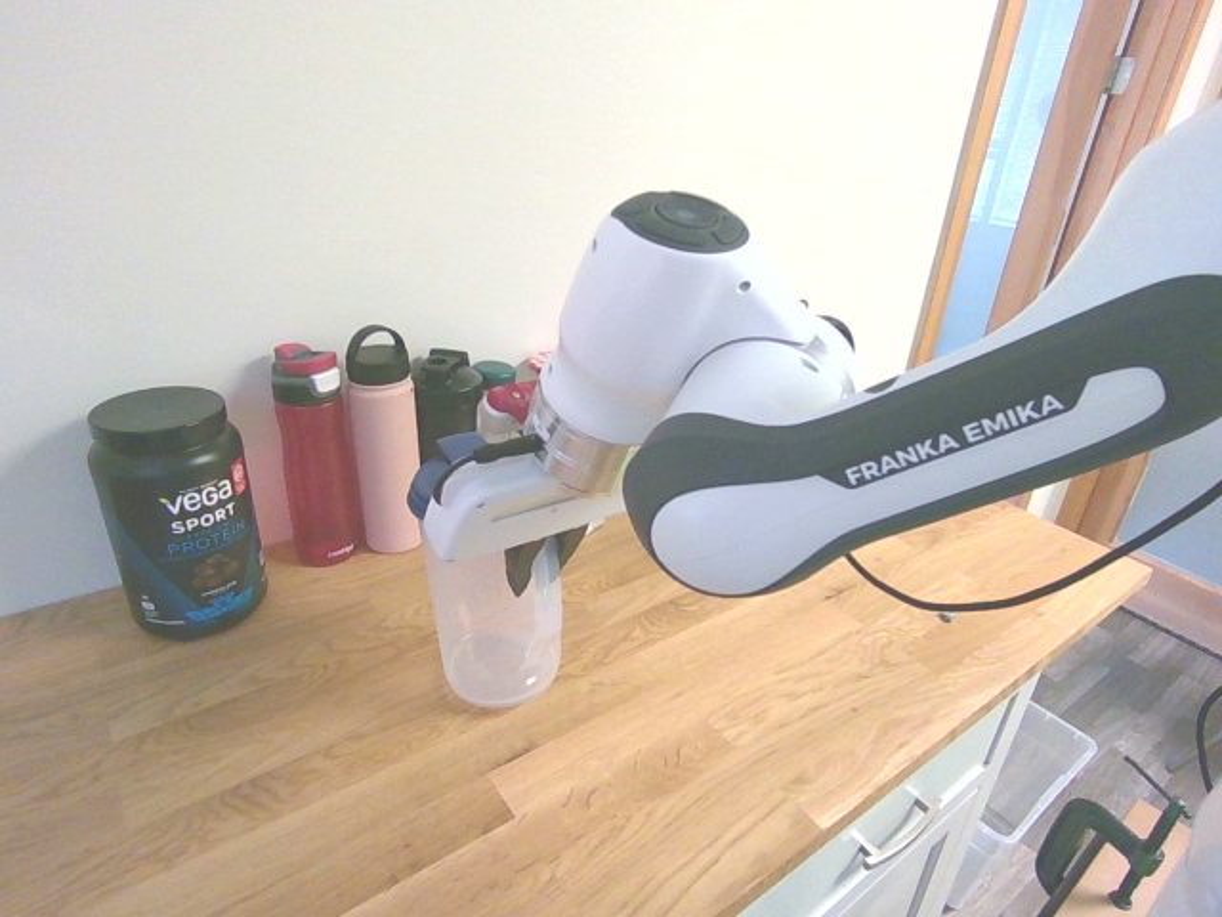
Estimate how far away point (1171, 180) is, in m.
0.28
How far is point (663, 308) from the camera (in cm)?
37.1
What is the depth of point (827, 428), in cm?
31.4
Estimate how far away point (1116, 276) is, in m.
0.27
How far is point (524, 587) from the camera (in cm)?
59.8
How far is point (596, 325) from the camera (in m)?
0.39
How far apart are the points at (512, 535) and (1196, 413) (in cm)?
37.4
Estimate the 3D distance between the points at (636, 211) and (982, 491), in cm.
21.0
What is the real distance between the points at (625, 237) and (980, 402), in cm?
18.1
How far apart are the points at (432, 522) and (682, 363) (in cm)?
19.7
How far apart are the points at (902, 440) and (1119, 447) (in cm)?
7.9
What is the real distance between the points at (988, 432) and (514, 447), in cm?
26.6
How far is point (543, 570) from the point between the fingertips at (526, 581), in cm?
2.7
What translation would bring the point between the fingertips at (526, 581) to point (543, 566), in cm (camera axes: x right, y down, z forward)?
1.6, -1.5, -1.9
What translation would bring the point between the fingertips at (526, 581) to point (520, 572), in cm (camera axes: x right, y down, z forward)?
0.1, -1.5, -4.4
